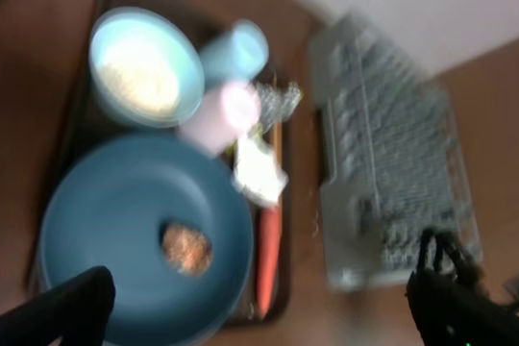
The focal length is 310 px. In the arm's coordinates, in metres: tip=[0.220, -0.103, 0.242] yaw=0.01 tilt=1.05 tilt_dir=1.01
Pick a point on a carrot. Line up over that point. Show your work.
Carrot: pixel (271, 225)
Going straight down, the gripper lands at: (63, 285)
Error right in the picture ≈ 0.219 m
Error up in the picture ≈ 0.080 m
Picture right, in the arm's axes = (cos(yaw), sin(yaw)) = (cos(0.01), sin(0.01)) = (1.000, 0.010)
Picture up, in the arm's axes = (-sin(yaw), cos(yaw)) = (-0.010, 1.000)
Move = error right * picture right + error up * picture up = 0.219 * (1.000, 0.010) + 0.080 * (-0.010, 1.000) = (0.218, 0.082) m
Target = tip + move = (0.220, -0.103) + (0.218, 0.082) = (0.438, -0.021) m
Distance to move = sqrt(0.218^2 + 0.082^2) = 0.233 m
Lined up already (within 0.02 m)? 0.233 >= 0.02, so no
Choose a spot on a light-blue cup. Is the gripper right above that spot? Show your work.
Light-blue cup: pixel (234, 54)
Going straight down, the gripper lands at: (63, 285)
Error right in the picture ≈ 0.105 m
Error up in the picture ≈ 0.256 m
Picture right, in the arm's axes = (cos(yaw), sin(yaw)) = (cos(0.01), sin(0.01)) = (1.000, 0.010)
Picture up, in the arm's axes = (-sin(yaw), cos(yaw)) = (-0.010, 1.000)
Move = error right * picture right + error up * picture up = 0.105 * (1.000, 0.010) + 0.256 * (-0.010, 1.000) = (0.102, 0.257) m
Target = tip + move = (0.220, -0.103) + (0.102, 0.257) = (0.322, 0.154) m
Distance to move = sqrt(0.102^2 + 0.257^2) = 0.277 m
Lined up (within 0.02 m)? 0.277 >= 0.02, so no
